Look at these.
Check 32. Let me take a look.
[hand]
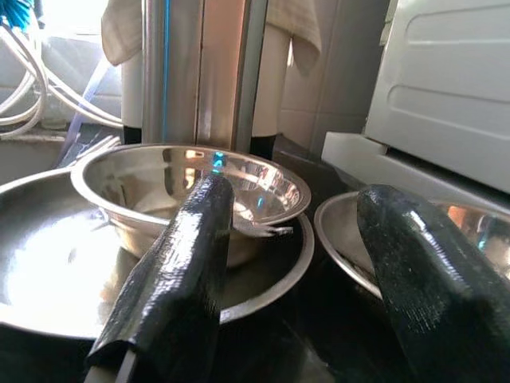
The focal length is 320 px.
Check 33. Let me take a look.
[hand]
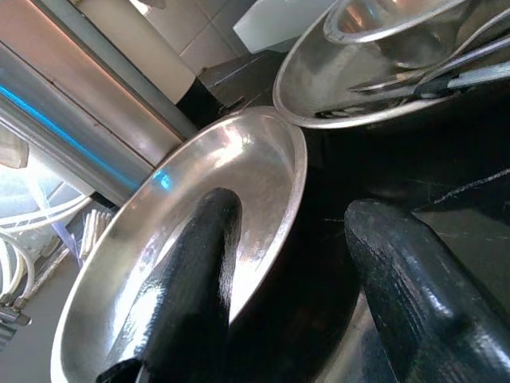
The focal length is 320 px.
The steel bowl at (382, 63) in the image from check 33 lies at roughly 18.9cm from the camera.
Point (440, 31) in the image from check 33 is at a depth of 14.1cm.
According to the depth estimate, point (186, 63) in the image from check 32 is 28.5cm from the camera.
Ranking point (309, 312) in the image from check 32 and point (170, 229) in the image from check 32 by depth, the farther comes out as point (309, 312) in the image from check 32.
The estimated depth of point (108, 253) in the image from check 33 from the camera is 24.6cm.
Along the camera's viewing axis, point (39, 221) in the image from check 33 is 41.7cm out.
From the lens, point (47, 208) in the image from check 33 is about 44.6cm away.
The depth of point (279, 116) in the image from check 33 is 18.4cm.
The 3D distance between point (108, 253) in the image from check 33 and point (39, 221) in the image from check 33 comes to 24.2cm.
